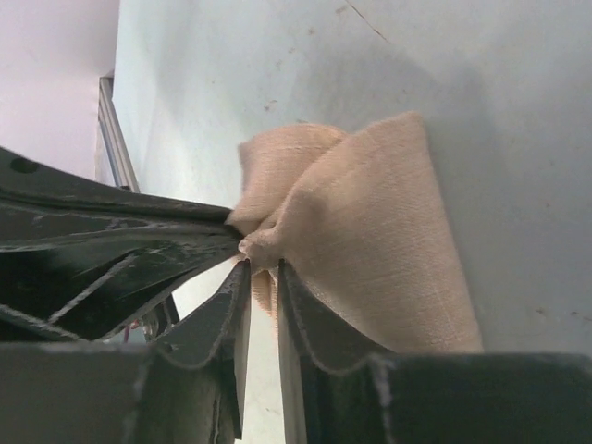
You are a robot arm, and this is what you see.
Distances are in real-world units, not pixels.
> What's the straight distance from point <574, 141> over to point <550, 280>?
around 3.4 cm
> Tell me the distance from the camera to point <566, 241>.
around 9.9 cm
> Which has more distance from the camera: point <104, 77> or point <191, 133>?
point <104, 77>
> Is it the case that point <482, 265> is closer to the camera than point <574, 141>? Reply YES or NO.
NO
